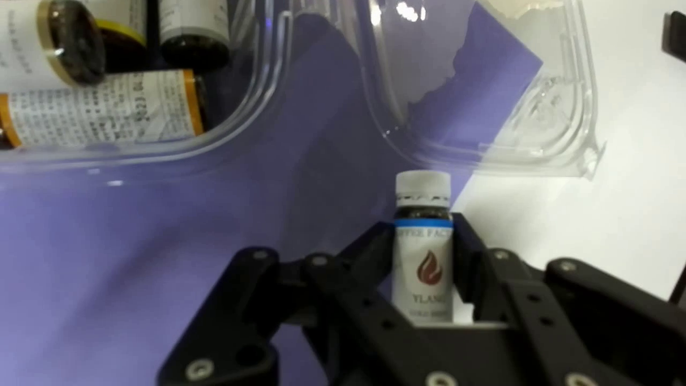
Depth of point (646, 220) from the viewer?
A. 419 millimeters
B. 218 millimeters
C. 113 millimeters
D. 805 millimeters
B
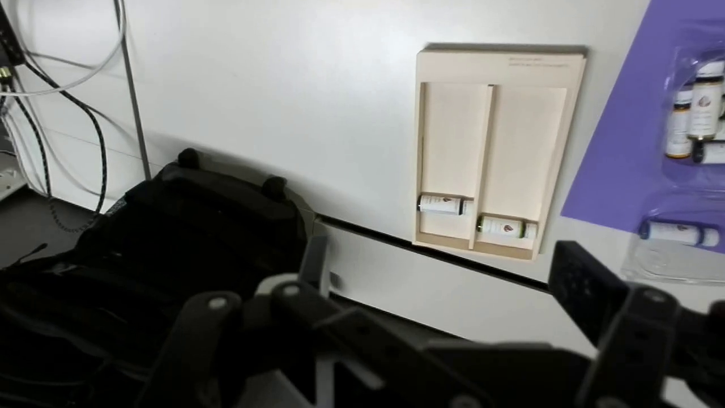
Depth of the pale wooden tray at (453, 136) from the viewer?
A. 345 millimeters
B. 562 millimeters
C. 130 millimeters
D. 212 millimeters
B
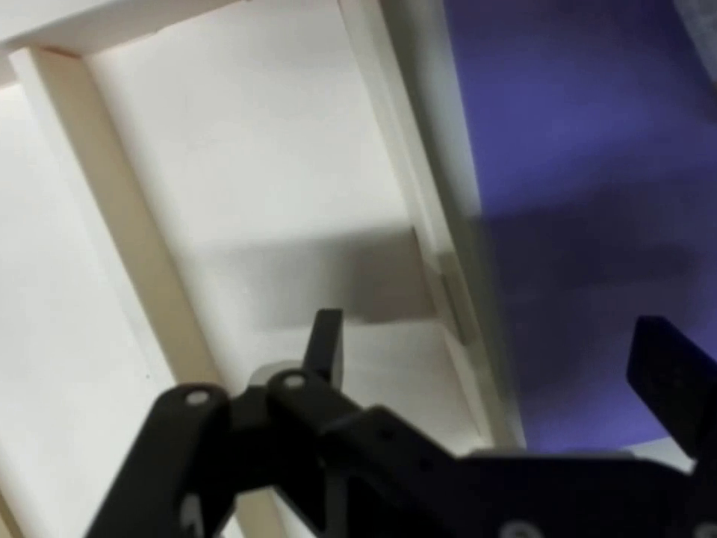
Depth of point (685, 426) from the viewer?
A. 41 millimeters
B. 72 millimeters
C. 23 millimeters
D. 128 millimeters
D
